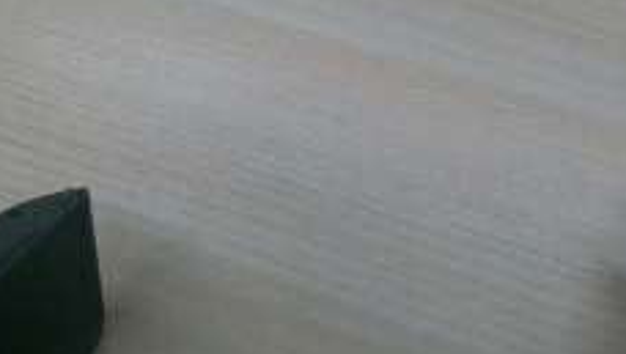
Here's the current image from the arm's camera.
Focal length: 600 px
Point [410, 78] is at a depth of 4.7in.
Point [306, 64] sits 4.8in from the camera.
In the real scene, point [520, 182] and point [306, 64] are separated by 1.9in, point to point.
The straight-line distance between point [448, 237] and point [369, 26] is 1.9in.
